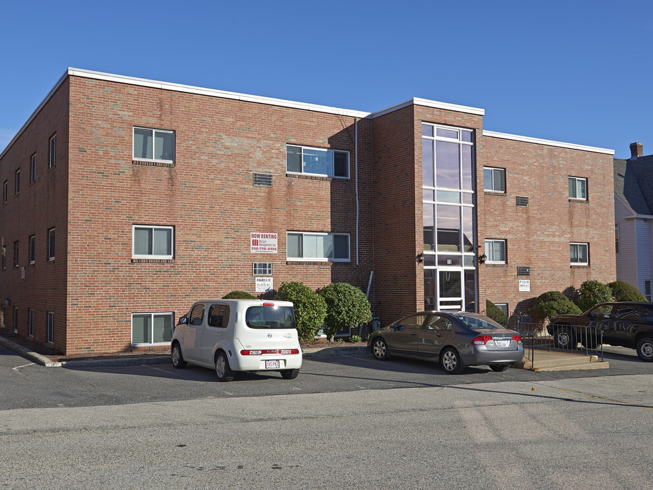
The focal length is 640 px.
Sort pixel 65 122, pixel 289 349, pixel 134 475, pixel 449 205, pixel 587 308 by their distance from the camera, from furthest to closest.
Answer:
pixel 587 308
pixel 449 205
pixel 65 122
pixel 289 349
pixel 134 475

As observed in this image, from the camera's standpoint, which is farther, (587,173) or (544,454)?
(587,173)

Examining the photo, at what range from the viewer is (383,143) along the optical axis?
21.6 meters

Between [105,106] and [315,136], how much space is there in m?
6.66

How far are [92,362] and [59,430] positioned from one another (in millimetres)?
7091

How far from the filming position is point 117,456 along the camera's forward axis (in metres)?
6.90

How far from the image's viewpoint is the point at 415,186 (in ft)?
66.5

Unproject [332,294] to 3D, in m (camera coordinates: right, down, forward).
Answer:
(0.18, 1.50, 19.40)

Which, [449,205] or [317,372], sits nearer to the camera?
[317,372]

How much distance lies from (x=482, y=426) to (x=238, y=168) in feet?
41.1

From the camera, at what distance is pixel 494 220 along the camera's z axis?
80.6 ft

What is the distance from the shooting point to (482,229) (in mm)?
21756

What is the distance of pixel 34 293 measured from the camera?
20683 mm

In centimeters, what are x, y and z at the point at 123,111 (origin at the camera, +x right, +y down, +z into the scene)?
(-570, -374, 1787)

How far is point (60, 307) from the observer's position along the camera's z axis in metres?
17.3

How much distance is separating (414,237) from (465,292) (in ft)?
9.22

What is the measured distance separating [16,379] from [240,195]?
8.67m

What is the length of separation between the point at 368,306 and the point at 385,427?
1120cm

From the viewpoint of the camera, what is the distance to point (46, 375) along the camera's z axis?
44.0 ft

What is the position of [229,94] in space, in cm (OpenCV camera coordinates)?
(-296, -459, 1945)

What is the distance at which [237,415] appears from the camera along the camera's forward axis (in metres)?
9.55

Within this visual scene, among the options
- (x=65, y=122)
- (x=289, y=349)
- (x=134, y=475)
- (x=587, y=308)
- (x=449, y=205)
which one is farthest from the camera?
(x=587, y=308)

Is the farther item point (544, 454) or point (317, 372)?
point (317, 372)
